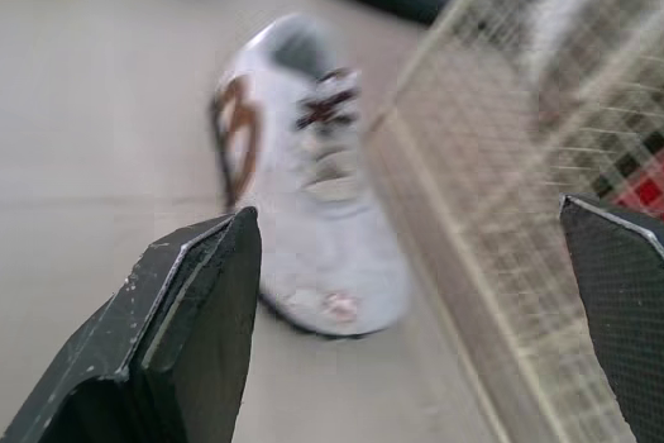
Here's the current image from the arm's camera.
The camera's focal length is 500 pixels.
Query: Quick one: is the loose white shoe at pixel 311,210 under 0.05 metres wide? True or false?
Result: false
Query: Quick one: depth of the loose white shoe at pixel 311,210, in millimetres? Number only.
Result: 251
